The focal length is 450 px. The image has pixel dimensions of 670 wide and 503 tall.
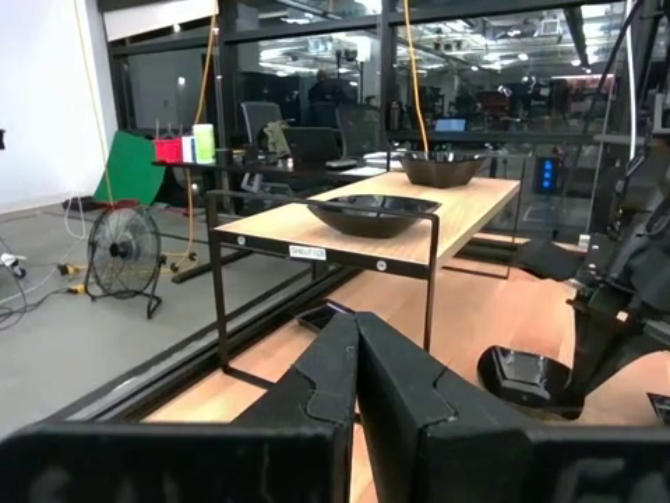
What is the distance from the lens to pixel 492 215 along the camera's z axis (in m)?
0.483

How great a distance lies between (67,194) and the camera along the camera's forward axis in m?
4.567

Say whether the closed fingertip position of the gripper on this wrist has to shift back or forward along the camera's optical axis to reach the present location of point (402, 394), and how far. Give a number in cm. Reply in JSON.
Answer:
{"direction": "back", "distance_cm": 4.4}

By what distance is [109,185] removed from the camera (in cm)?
500.7

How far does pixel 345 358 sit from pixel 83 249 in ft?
13.978

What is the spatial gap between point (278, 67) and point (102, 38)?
6.716 feet

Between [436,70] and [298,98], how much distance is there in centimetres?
116.1

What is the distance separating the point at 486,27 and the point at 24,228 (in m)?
4.472

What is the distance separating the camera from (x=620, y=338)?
0.351 m

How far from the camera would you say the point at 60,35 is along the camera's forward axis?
4.164 m

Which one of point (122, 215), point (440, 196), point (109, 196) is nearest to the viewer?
point (440, 196)

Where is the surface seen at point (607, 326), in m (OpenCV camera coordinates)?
(0.209, 0.057, 0.354)

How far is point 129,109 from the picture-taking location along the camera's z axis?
15.175ft

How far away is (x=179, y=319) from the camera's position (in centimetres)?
261.6

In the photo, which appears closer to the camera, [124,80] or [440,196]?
[440,196]

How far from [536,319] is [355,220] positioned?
31.2cm

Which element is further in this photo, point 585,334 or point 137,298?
point 137,298

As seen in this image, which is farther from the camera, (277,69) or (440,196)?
(277,69)

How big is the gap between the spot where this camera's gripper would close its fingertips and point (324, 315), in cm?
45.7

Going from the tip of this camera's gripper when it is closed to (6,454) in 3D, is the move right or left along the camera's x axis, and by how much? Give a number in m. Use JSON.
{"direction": "left", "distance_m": 0.029}

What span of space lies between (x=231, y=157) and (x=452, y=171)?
2551mm

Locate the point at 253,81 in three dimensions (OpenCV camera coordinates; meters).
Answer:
(-0.726, -1.498, 3.963)

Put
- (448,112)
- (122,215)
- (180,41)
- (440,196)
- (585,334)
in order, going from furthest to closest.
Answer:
1. (180,41)
2. (448,112)
3. (122,215)
4. (440,196)
5. (585,334)

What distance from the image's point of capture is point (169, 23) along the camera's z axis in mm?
4114

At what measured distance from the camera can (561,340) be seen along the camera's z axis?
511 millimetres

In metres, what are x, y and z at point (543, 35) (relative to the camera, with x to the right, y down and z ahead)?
(1.483, -1.537, 3.282)

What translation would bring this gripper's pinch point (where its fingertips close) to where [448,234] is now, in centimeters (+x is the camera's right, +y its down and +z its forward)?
(9.0, -3.5, 27.3)
